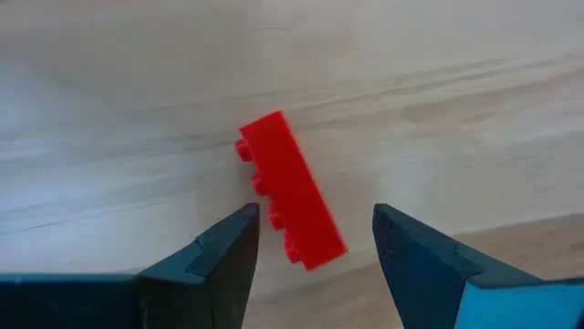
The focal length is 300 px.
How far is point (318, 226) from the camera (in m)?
0.127
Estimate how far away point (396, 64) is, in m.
0.154
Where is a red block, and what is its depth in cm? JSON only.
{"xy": [291, 190], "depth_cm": 12.5}
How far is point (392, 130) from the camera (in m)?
0.155
